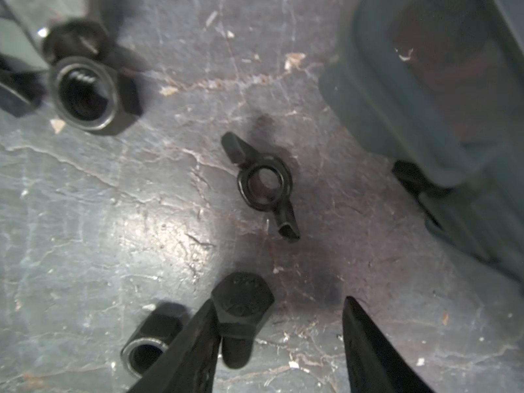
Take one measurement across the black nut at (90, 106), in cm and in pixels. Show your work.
Actual size ≈ 2.0 cm
Edges: (82, 129), (105, 65)
Apparent size = √((105 − 82)² + (129 − 65)²) = 68 px
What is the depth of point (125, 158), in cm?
8.4
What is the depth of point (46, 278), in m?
0.092
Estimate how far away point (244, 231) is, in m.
0.092
